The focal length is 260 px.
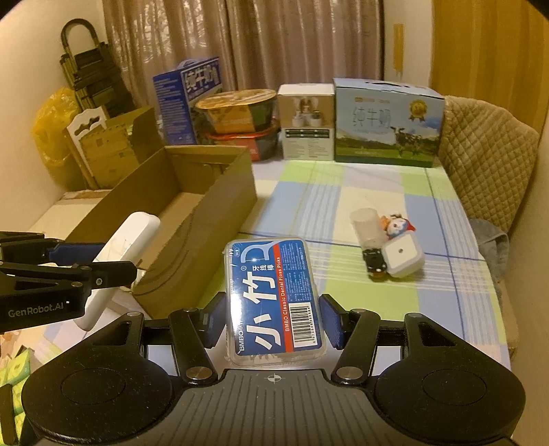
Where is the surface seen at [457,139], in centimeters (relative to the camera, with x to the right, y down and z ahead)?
(53.7, -28.6, 57.2)

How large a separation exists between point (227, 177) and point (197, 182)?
0.185 metres

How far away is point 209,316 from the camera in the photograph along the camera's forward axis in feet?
0.349

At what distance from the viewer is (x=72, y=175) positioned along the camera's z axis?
1.232m

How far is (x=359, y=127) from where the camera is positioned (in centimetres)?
54.6

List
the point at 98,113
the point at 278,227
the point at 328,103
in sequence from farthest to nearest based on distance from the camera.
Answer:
the point at 98,113, the point at 328,103, the point at 278,227

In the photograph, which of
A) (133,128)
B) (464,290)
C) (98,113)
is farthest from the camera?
(98,113)

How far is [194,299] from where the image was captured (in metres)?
0.361

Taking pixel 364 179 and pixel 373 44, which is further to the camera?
pixel 373 44

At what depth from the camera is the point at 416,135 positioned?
1.731ft

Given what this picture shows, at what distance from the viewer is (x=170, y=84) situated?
0.519 metres

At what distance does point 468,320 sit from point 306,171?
1.564 ft

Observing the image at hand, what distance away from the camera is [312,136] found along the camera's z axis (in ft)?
1.944

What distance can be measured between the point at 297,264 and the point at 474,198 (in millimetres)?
836

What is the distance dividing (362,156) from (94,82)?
6.180 feet

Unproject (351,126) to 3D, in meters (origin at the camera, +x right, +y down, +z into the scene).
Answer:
(0.181, -0.261, 0.551)

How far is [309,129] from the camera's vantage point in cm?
58.1

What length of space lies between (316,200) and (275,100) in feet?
0.873

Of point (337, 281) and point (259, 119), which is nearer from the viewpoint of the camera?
point (337, 281)

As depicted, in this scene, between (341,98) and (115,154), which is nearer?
(341,98)

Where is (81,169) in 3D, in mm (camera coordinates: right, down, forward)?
(-1149, -400, 1165)

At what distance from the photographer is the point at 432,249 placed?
401 millimetres

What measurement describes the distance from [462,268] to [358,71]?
1.367 metres
